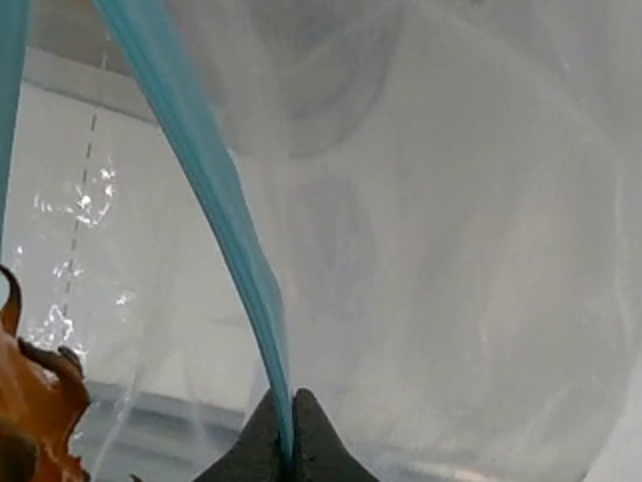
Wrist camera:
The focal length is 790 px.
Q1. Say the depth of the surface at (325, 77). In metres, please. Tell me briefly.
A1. The surface at (325, 77) appears at a camera distance of 0.370 metres.

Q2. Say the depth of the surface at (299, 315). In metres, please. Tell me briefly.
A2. The surface at (299, 315) appears at a camera distance of 0.370 metres.

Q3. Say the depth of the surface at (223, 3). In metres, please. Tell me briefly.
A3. The surface at (223, 3) appears at a camera distance of 0.365 metres.

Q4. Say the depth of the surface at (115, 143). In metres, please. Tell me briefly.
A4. The surface at (115, 143) appears at a camera distance of 0.377 metres.

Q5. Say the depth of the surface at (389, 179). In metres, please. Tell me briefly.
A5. The surface at (389, 179) appears at a camera distance of 0.377 metres.

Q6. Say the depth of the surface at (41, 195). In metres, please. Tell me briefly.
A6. The surface at (41, 195) appears at a camera distance of 0.376 metres.

